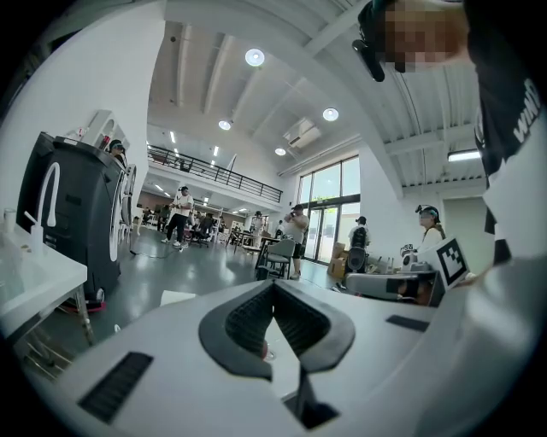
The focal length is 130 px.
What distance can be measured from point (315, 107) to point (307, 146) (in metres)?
1.900

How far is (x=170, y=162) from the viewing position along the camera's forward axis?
4.616 metres

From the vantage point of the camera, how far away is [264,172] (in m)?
6.916

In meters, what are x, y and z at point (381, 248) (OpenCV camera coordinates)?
(2.786, 0.828, 2.666)

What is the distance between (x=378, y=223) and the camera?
9.545ft

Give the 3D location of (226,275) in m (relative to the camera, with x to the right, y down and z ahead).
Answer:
(-0.763, 0.998, 2.011)

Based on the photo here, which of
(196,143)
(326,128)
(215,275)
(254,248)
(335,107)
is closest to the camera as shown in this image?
(215,275)

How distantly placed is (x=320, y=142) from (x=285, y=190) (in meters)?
3.035

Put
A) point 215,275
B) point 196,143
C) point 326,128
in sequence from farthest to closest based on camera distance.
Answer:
point 196,143 > point 326,128 > point 215,275

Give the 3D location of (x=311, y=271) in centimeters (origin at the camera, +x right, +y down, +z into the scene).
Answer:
(105.4, 148.9, 322.6)

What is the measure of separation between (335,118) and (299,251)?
14.080ft

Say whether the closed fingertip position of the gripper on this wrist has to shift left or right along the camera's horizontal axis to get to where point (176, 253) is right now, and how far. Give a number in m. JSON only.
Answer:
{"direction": "left", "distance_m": 2.012}

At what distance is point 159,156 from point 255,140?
4625 mm

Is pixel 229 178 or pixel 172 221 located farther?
pixel 229 178

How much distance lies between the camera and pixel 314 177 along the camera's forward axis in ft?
19.307

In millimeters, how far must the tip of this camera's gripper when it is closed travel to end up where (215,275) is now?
2193

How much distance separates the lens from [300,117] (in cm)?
429.2

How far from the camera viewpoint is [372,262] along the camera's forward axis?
276.8 centimetres

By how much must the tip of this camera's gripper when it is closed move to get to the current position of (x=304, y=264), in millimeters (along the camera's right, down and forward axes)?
(1097, 1574, 4059)

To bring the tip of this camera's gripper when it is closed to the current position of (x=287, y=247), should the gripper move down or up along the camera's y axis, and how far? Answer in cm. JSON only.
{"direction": "down", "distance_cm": 42.9}

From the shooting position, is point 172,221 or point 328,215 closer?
point 172,221

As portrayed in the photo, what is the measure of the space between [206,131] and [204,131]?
9.3 centimetres

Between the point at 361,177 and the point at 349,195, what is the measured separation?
772 millimetres

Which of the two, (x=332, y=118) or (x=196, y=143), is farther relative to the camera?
(x=196, y=143)

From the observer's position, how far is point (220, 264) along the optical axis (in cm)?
252.8

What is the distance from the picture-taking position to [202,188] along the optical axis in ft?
17.066

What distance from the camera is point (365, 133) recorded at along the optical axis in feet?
4.531
